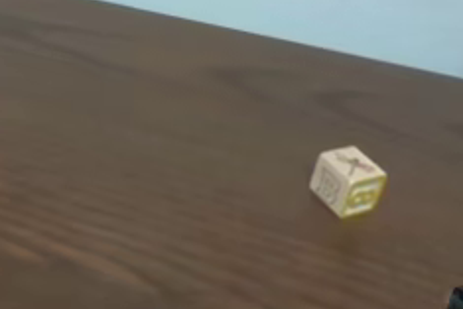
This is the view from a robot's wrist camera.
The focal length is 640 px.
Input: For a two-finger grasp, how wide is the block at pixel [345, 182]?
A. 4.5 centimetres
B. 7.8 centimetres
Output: A
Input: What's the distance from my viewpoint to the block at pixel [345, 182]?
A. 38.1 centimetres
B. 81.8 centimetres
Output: A
